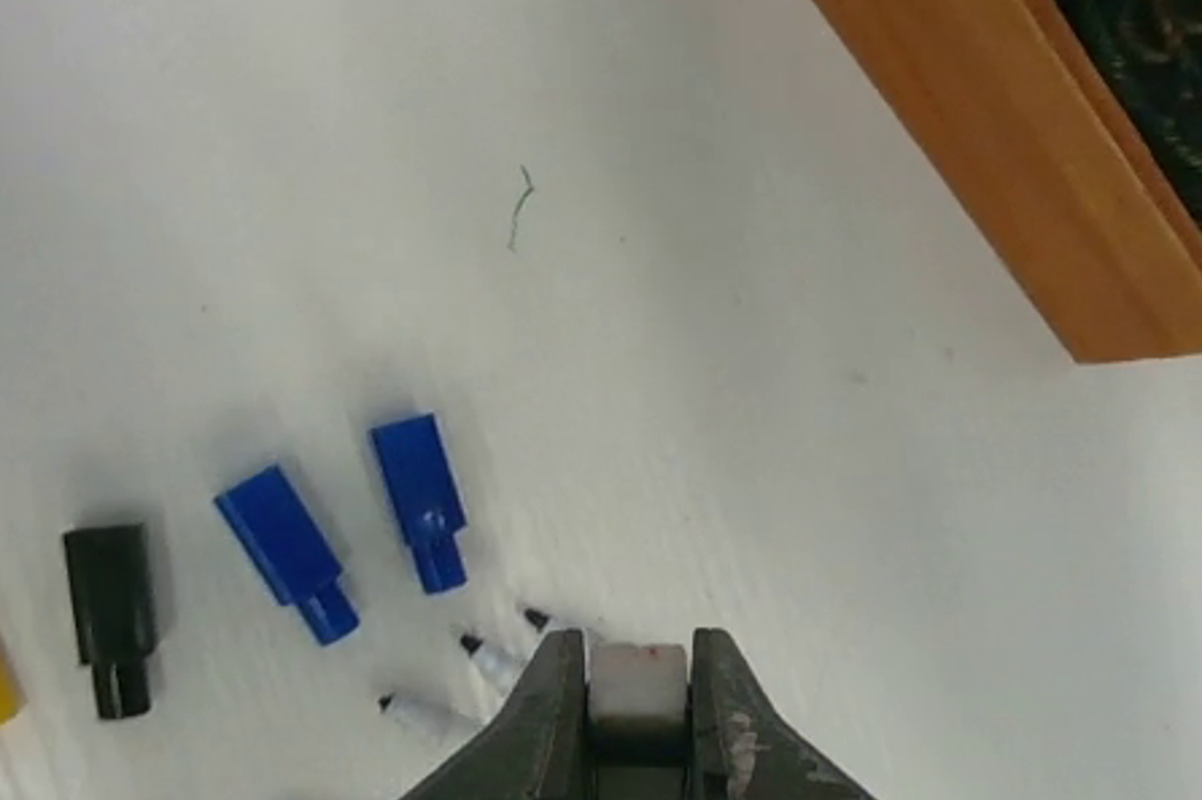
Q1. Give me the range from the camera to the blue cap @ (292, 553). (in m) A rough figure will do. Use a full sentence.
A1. The blue cap @ (292, 553) sits 0.19 m from the camera.

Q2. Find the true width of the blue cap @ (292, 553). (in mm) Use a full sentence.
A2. The true width of the blue cap @ (292, 553) is 13 mm.

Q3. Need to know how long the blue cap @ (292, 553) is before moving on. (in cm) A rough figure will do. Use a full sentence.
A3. Taking its longest dimension, the blue cap @ (292, 553) measures about 3 cm.

